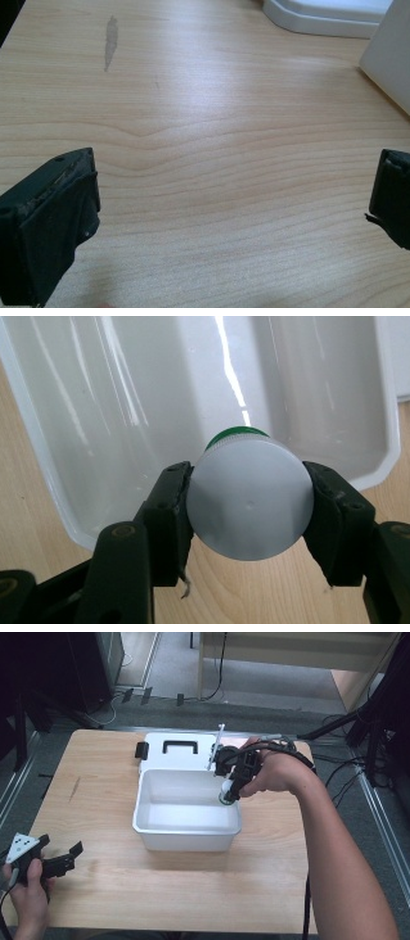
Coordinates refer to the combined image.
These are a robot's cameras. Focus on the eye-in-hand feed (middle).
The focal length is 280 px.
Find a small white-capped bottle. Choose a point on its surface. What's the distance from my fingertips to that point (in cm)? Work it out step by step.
Where the fingertips would meet: pixel (245, 486), depth ≈ 11.2 cm
Small white-capped bottle: pixel (247, 507), depth ≈ 8.7 cm
Ahead = object depth - fingertip depth = 8.7 - 11.2 = -2.5 cm
Right of the fingertips ≈ -0.1 cm
Down from the fingertips ≈ 0.5 cm
Distance = sqrt(ahead^2 + right^2 + down^2) = sqrt((-2.5)^2 + (-0.1)^2 + 0.5^2) = 2.6 cm
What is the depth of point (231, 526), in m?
0.088
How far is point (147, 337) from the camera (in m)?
0.240
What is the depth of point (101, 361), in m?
0.238
